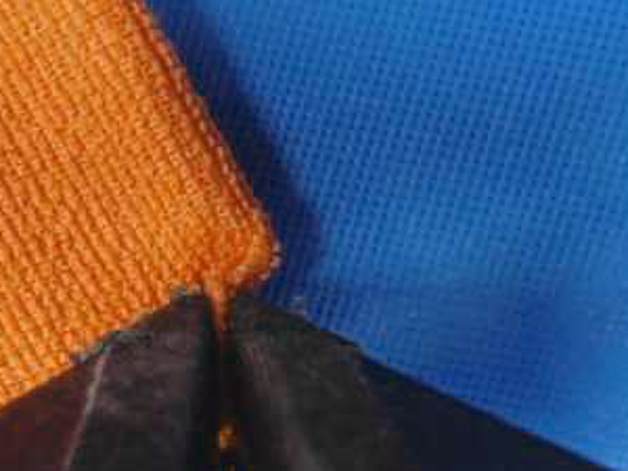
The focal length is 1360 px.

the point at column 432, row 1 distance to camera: 159 millimetres
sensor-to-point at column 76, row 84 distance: 166 millimetres
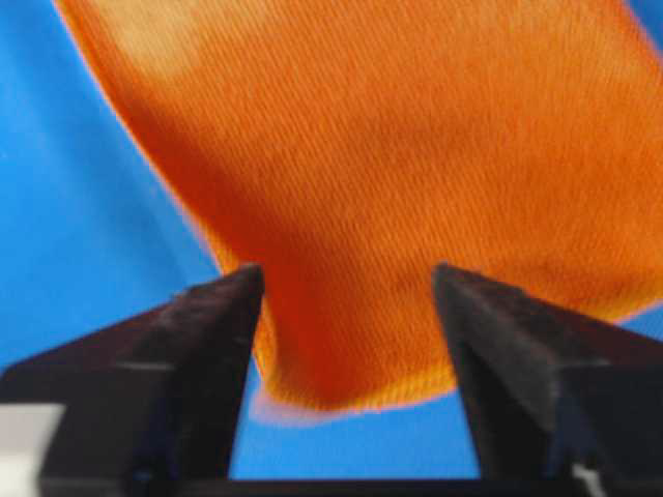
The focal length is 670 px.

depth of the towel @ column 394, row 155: 193 millimetres
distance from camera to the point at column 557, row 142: 184 millimetres
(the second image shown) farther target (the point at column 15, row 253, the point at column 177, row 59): the point at column 15, row 253
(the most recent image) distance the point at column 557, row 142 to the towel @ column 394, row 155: 45 millimetres
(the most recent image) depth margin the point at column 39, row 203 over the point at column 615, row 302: 36 millimetres
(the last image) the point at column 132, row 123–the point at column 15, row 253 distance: 64 millimetres
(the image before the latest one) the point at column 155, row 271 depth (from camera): 165 millimetres
